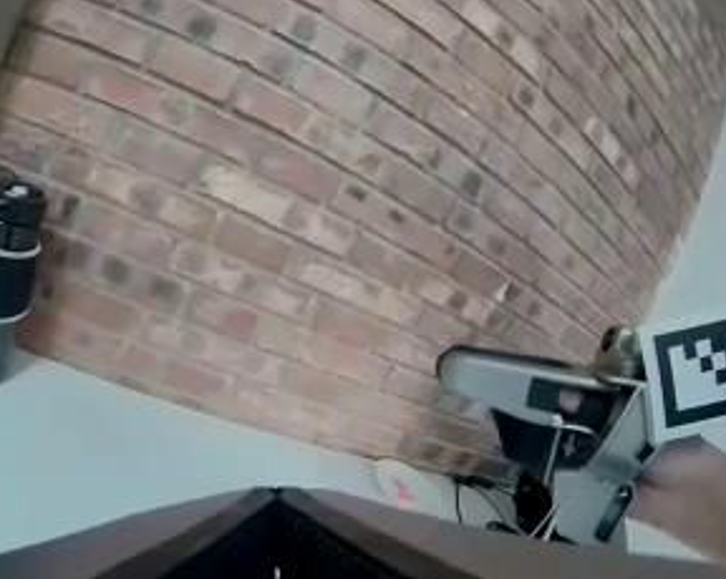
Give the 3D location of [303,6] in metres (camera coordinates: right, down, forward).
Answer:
(-0.061, -0.376, 0.438)

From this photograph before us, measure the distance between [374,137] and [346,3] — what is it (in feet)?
0.620

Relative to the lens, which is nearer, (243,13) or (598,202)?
(243,13)

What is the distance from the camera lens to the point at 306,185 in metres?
0.513

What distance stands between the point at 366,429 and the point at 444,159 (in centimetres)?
48.4

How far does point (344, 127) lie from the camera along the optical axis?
1.667 feet

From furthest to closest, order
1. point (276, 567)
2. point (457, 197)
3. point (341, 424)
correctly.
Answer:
point (341, 424) → point (457, 197) → point (276, 567)

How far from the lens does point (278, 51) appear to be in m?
0.445

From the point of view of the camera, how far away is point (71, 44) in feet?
1.116

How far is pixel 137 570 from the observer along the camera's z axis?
2.09 inches

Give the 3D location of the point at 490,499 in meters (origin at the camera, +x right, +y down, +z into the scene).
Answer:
(0.304, 0.467, 0.804)

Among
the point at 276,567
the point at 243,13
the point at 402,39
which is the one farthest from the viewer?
the point at 402,39

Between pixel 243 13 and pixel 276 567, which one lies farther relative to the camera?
pixel 243 13

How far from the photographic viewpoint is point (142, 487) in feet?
1.178

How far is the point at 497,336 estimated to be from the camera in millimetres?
738

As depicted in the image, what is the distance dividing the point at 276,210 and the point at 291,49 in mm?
217

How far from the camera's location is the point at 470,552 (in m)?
0.074

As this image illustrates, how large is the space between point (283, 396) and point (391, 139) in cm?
43.4

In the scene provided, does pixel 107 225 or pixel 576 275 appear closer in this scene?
pixel 107 225

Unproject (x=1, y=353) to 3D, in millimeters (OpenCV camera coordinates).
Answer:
(-427, 76, 323)

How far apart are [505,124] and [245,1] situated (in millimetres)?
431

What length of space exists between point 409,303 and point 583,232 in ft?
1.333

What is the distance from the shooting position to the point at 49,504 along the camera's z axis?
0.261 meters
